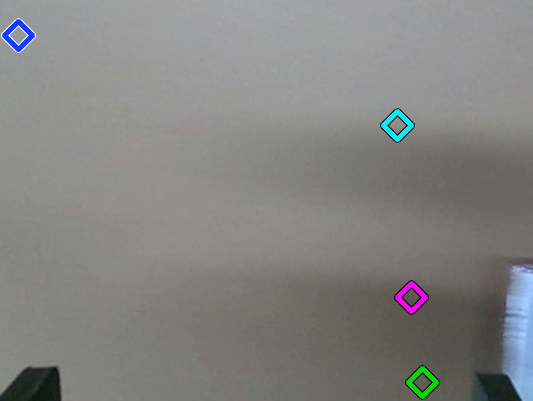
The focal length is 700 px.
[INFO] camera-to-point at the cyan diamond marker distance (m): 0.317
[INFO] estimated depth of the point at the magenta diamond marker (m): 0.336
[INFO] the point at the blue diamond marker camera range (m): 0.343
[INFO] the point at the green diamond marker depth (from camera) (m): 0.345
